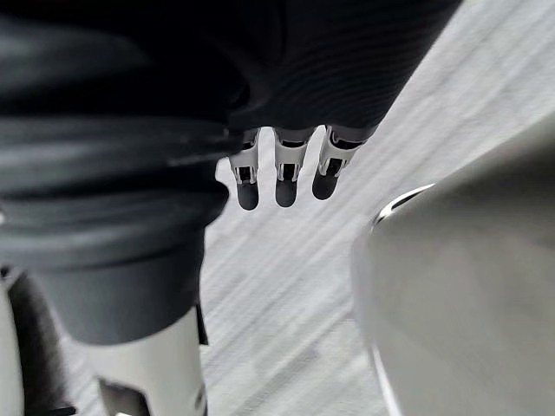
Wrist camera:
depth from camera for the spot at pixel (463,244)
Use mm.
172
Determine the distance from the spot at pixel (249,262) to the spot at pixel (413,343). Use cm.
50.7
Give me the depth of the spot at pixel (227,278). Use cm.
69.7
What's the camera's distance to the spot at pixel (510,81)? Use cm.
47.9
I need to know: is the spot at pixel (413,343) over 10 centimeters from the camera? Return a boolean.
true
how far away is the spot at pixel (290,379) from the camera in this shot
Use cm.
58.3
